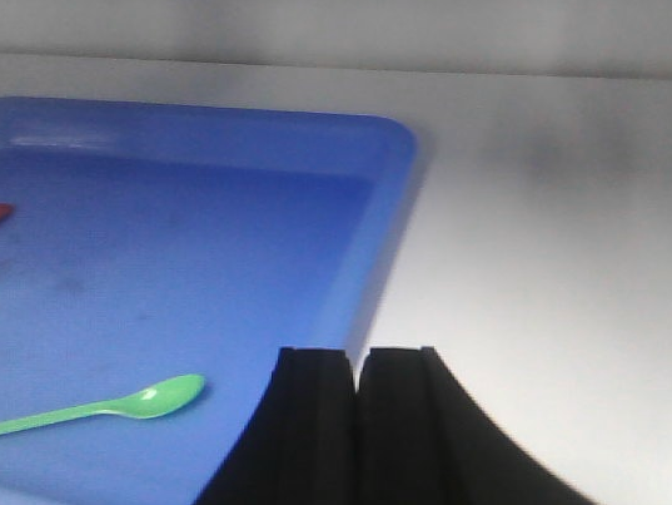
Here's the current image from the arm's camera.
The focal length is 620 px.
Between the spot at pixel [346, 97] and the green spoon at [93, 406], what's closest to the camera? the green spoon at [93, 406]
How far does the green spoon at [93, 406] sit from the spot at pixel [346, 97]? roughly 285 millimeters
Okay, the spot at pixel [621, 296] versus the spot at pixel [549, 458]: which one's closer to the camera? the spot at pixel [549, 458]
